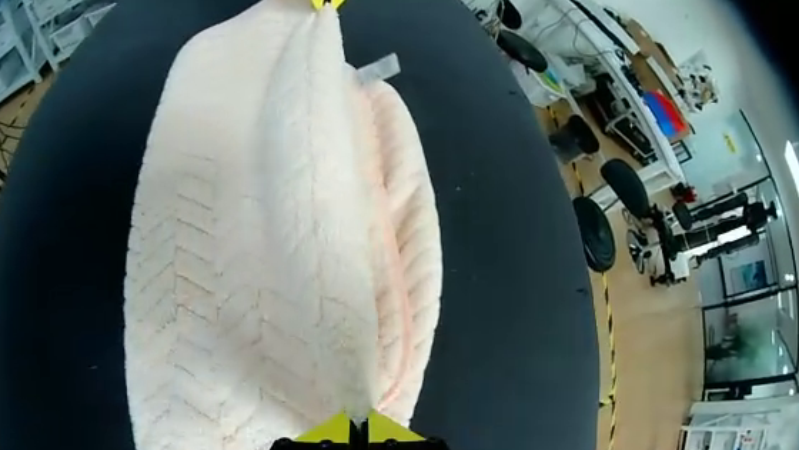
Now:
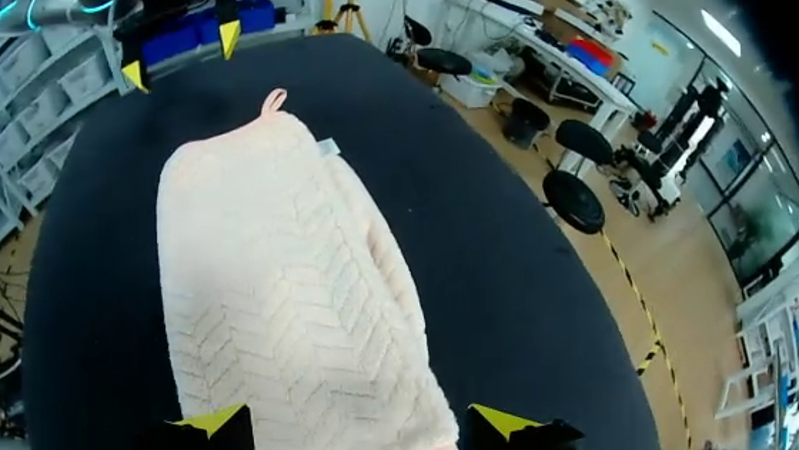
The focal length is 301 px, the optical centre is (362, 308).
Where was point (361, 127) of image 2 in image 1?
[434, 80]
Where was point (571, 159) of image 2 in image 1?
[604, 193]
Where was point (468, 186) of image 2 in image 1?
[522, 187]
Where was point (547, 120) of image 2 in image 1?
[596, 148]
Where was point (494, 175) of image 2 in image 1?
[548, 186]
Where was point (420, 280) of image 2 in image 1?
[447, 263]
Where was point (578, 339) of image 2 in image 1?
[566, 383]
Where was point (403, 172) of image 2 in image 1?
[463, 143]
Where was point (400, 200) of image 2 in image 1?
[451, 172]
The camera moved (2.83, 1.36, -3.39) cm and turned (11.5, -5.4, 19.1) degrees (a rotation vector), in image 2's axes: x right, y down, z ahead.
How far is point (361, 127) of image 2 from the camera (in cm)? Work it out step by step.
Match in image 1: (434, 80)
Lens distortion: too large to triangulate
Depth ≈ 33.3 cm
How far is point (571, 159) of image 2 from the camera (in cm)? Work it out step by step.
Match in image 1: (604, 193)
Lens distortion: too large to triangulate
Depth ≈ 108.7 cm
